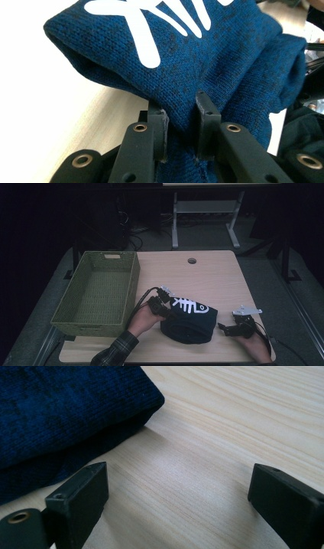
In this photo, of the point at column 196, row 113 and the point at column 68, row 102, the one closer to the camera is the point at column 196, row 113.
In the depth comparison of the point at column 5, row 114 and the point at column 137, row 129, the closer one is the point at column 137, row 129.
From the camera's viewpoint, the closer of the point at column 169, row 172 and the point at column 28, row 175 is the point at column 169, row 172.
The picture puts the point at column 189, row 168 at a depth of 9.0 centimeters.
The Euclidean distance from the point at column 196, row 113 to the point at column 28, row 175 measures 13.0 centimeters.
